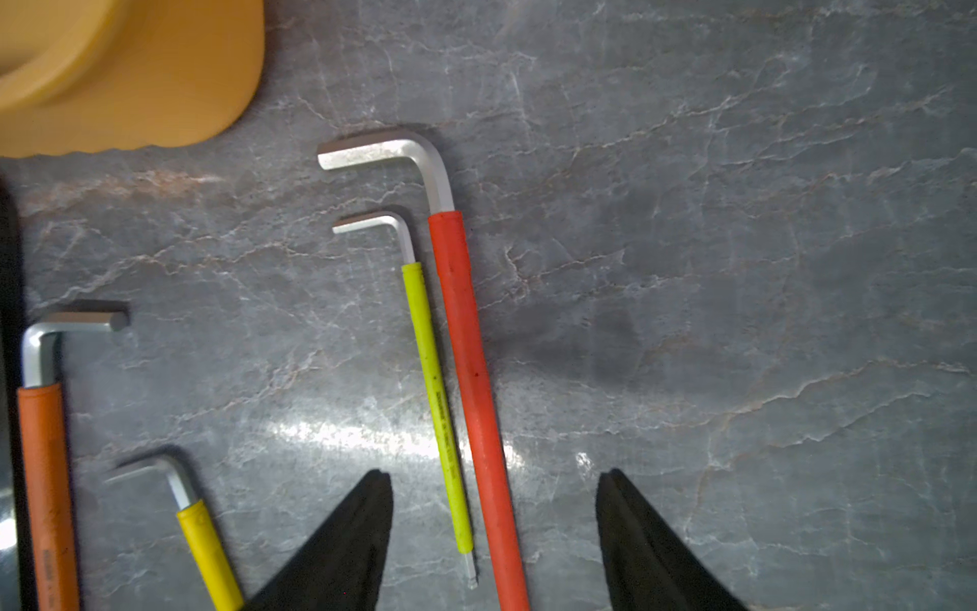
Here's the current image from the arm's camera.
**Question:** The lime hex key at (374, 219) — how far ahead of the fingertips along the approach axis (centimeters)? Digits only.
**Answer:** 8.0

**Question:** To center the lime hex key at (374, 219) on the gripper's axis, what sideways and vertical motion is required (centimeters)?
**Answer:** left by 4.9, up by 5.2

